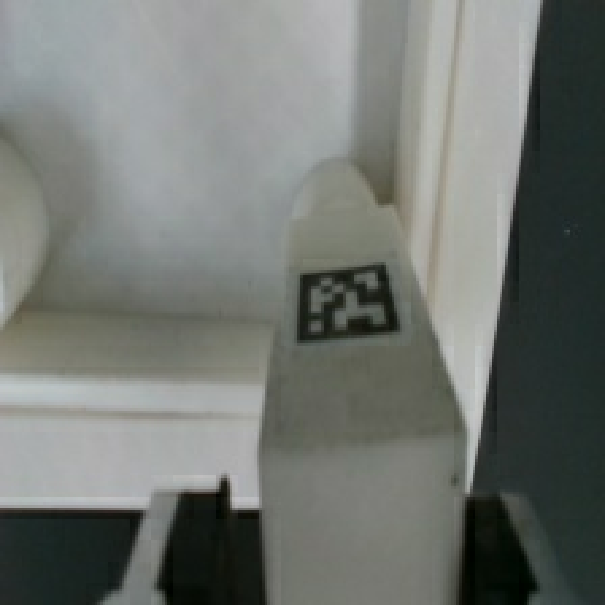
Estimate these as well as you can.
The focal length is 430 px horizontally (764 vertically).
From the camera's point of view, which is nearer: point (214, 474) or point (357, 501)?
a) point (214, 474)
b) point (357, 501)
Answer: b
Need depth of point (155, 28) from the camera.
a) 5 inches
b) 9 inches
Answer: a
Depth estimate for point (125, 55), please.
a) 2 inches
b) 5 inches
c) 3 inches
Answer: b
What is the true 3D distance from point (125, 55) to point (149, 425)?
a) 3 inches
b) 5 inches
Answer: a
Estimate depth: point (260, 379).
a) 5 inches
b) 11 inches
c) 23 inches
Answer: a
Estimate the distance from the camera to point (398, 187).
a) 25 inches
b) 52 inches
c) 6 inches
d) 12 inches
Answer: c
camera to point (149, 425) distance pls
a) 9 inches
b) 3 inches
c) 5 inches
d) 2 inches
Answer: c
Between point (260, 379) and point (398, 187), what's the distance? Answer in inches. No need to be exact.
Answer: 2 inches.
